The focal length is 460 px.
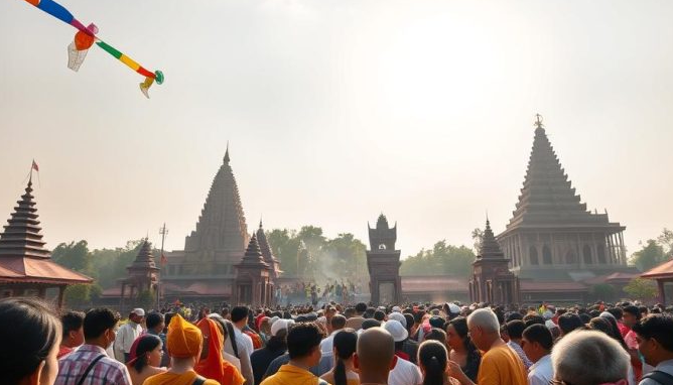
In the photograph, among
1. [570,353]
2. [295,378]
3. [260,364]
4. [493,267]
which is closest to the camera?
[570,353]

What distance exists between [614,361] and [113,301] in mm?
47800

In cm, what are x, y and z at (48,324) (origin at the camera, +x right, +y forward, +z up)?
(-108, 183, -51)

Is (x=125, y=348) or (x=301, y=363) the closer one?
(x=301, y=363)

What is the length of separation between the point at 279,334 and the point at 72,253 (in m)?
70.7

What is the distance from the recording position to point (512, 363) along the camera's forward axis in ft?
12.6

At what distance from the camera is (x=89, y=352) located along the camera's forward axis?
12.7 feet

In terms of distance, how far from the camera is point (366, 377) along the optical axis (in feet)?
9.30

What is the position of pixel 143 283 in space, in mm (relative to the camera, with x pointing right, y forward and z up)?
(-15872, 39561, -7734)

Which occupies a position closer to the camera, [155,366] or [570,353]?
[570,353]

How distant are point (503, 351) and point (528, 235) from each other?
50639mm

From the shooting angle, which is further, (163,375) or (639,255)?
(639,255)

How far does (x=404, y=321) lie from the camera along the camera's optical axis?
8.23 metres

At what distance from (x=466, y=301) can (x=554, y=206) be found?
20025 millimetres

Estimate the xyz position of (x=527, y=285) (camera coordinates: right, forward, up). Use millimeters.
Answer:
(17422, 39944, -8509)

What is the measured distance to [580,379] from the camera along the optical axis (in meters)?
1.83

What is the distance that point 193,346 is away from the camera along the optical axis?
3733mm

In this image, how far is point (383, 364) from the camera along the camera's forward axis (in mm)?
2805

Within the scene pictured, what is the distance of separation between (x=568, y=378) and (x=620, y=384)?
0.65ft

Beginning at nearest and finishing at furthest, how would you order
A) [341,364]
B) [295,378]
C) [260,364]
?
[295,378] < [341,364] < [260,364]

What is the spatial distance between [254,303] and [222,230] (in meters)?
23.8

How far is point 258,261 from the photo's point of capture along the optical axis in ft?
113

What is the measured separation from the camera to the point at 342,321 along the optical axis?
6.80 m
